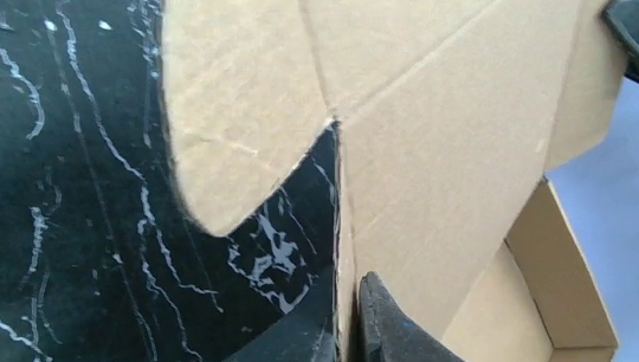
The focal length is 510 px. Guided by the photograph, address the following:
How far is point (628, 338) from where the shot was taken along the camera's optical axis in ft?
2.188

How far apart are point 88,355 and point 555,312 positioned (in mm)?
356

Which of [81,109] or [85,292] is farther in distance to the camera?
[81,109]

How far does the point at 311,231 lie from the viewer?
33.2 cm

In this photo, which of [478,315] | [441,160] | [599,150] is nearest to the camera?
[441,160]

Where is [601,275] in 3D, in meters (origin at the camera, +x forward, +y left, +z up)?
(0.671, -0.392, -0.130)

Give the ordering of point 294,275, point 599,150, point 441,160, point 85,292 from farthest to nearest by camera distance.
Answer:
point 599,150 > point 294,275 > point 85,292 > point 441,160

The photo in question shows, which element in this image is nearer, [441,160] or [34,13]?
[441,160]

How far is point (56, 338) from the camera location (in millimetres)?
211

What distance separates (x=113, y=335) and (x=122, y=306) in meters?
0.013

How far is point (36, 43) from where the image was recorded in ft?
0.802

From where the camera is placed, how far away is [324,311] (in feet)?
0.345

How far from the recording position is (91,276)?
229mm

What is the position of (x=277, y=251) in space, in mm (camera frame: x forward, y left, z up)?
(307, 24, -42)

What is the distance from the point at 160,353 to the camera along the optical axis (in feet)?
0.784

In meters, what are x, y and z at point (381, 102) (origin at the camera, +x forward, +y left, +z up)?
(0.133, -0.016, 0.020)

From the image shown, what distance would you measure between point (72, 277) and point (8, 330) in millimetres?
31

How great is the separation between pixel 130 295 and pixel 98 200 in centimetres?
4.6

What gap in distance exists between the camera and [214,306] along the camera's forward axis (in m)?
0.266

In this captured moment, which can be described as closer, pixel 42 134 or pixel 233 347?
pixel 42 134

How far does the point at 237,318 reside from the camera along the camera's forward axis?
27.3 centimetres

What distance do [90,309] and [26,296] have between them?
0.083 ft

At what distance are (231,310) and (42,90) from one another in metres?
0.137
